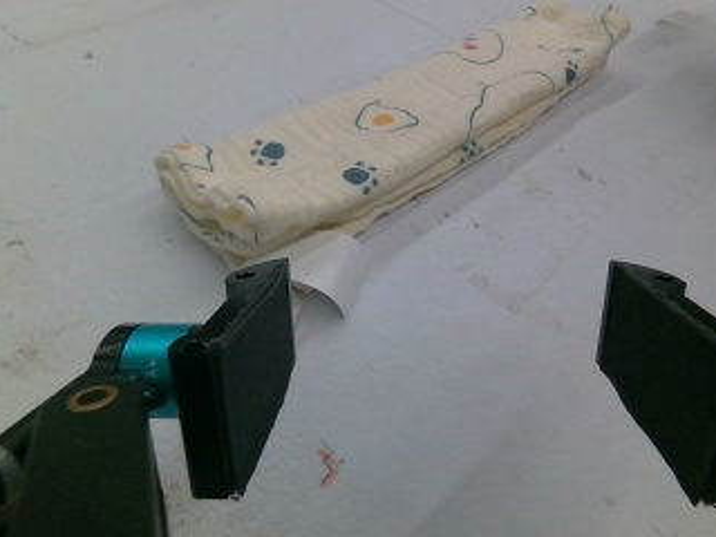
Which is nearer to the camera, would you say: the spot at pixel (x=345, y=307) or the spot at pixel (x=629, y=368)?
spot at pixel (x=629, y=368)

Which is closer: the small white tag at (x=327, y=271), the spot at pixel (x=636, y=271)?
spot at pixel (x=636, y=271)

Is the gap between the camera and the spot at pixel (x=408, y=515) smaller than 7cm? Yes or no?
no

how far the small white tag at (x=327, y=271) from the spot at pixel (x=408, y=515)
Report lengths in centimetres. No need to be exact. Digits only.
9

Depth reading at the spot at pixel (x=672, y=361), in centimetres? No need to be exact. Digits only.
8

